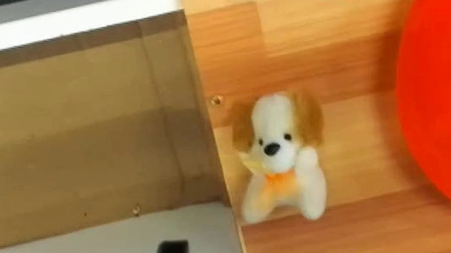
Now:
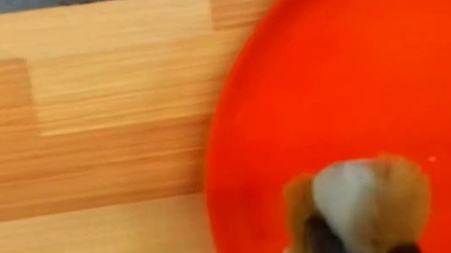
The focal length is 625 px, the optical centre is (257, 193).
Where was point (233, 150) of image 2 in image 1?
[410, 57]
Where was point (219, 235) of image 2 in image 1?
[404, 121]
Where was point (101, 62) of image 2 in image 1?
out of view
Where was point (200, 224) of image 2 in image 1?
[380, 115]
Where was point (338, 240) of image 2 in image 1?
moved
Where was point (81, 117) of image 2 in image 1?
[295, 41]
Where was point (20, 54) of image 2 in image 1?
out of view
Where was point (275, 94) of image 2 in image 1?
[440, 12]
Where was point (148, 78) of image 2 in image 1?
[344, 8]
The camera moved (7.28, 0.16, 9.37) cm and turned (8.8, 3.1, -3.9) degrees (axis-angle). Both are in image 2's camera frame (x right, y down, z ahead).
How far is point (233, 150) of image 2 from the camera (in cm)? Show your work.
In image 1: (410, 57)
Lens distortion: small
Corrected for the turn = (410, 57) rotated by (-8.8, -3.1, 3.9) degrees = (377, 165)
Parallax in x = 377 - 233 = 144 px
Pixels from centre = 377 - 257 = 120 px
Depth = (focal length × move right - pixels from centre × move ahead) / parallax = (625 × 7.28 - 120 × 9.37) / 144 = (4550 - 1124.4) / 144 = 3425.6 / 144 = 23.8 cm
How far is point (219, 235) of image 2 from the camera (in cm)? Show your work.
In image 1: (404, 121)
Lens distortion: small
Corrected for the turn = (404, 121) rotated by (-8.8, -3.1, 3.9) degrees = (369, 226)
Parallax in x = 369 - 219 = 150 px
Pixels from centre = 369 - 257 = 112 px
Depth = (focal length × move right - pixels from centre × move ahead) / parallax = (625 × 7.28 - 112 × 9.37) / 150 = (4550 - 1049.44) / 150 = 3500.56 / 150 = 23.3 cm
